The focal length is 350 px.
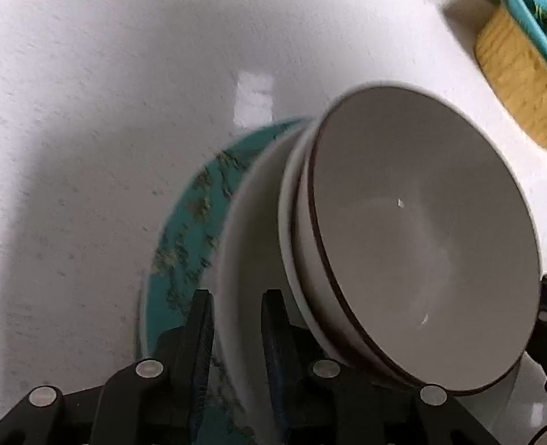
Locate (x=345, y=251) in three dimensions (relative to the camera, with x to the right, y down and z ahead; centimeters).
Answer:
(2.9, 1.2, 14.0)

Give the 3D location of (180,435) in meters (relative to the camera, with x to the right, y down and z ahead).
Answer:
(-0.019, 0.046, 0.063)

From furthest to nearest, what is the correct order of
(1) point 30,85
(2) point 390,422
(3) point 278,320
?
(1) point 30,85
(3) point 278,320
(2) point 390,422

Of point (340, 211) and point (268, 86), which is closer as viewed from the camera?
point (340, 211)

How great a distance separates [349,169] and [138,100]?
14.0 cm

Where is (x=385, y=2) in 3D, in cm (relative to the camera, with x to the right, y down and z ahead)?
(14.3, -26.4, 35.2)

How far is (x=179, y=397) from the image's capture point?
6.9 cm

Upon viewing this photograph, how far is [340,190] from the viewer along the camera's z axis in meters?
0.14

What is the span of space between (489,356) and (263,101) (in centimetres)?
19.8

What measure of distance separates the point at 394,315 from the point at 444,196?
0.199 feet

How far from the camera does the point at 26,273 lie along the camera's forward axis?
14.3 centimetres

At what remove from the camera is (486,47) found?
383 millimetres

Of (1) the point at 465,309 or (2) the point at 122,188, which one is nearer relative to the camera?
(1) the point at 465,309

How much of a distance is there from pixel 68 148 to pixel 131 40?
0.326 feet

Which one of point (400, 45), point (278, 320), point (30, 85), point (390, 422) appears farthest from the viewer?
point (400, 45)

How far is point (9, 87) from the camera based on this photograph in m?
0.17

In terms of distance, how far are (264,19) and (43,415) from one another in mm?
300

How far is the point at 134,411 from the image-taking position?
5.9 centimetres

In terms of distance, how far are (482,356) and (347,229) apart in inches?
3.00

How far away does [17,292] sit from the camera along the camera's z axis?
0.453 ft

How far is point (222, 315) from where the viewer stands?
99 mm

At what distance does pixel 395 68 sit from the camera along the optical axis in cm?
29.5

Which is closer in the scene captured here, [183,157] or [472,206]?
[472,206]
